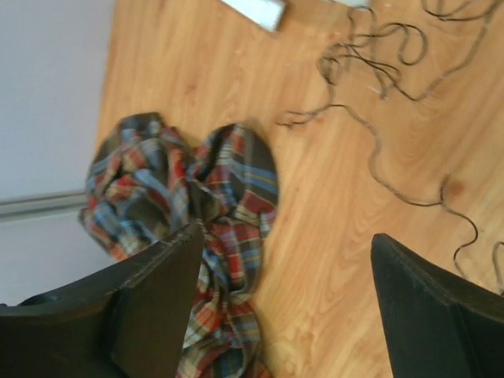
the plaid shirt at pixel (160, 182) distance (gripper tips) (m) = 0.337
